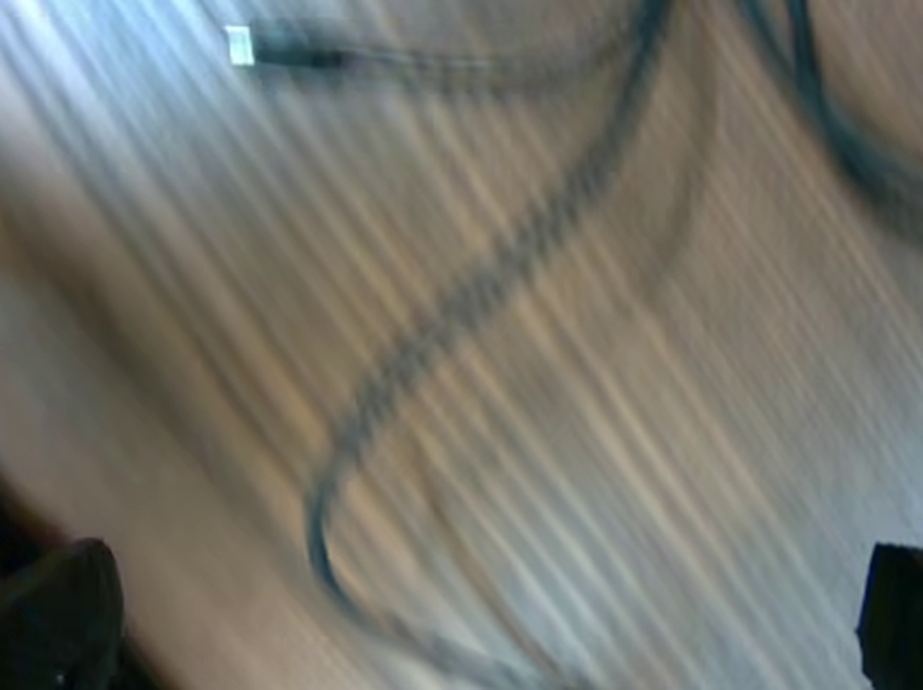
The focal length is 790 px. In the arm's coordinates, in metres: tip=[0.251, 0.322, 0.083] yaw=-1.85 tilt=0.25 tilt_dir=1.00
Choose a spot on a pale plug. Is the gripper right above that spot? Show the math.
Pale plug: at (241, 42)
Spot straight below the gripper: (603, 308)
Offset right in the picture ≈ -0.088 m
Offset up in the picture ≈ 0.057 m
Picture right, in the arm's axes = (cos(yaw), sin(yaw)) = (cos(-1.85), sin(-1.85)) = (-0.276, -0.961)
Picture up, in the arm's axes = (-sin(yaw), cos(yaw)) = (0.961, -0.276)
Move = offset right * picture right + offset up * picture up = -0.088 * (-0.276, -0.961) + 0.057 * (0.961, -0.276) = (0.079, 0.069) m
Target = tip + move = (0.251, 0.322) + (0.079, 0.069) = (0.330, 0.391) m
Distance to move = sqrt(0.079^2 + 0.069^2) = 0.105 m
Lined up (within 0.02 m)? 0.105 >= 0.02, so no
